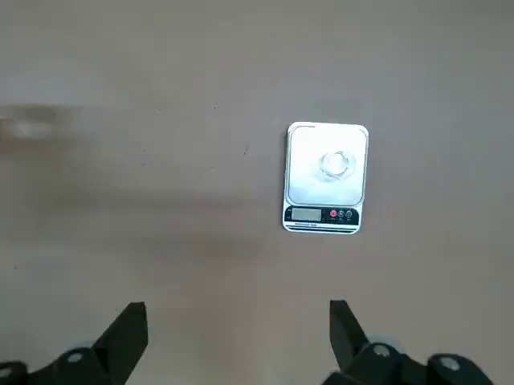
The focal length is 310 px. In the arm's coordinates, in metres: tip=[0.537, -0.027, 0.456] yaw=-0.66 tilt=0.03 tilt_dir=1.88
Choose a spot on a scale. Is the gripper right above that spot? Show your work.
Scale: at (327, 152)
Going straight down, the gripper lands at: (259, 198)
Gap right in the image ≈ 0.124 m
Gap up in the image ≈ 0.085 m
Image right, in the arm's axes = (cos(yaw), sin(yaw)) = (cos(-0.66), sin(-0.66)) = (0.790, -0.613)
Image up, in the arm's axes = (-sin(yaw), cos(yaw)) = (0.613, 0.790)
Move = gap right × image right + gap up × image up = 0.124 × (0.790, -0.613) + 0.085 × (0.613, 0.790) = (0.150, -0.009) m
Goal = tip + move = (0.537, -0.027) + (0.150, -0.009) = (0.687, -0.036) m
Length of the move = √(0.150² + (-0.009)²) = 0.150 m
Lined up (within 0.02 m)? 0.150 ≥ 0.02, so no
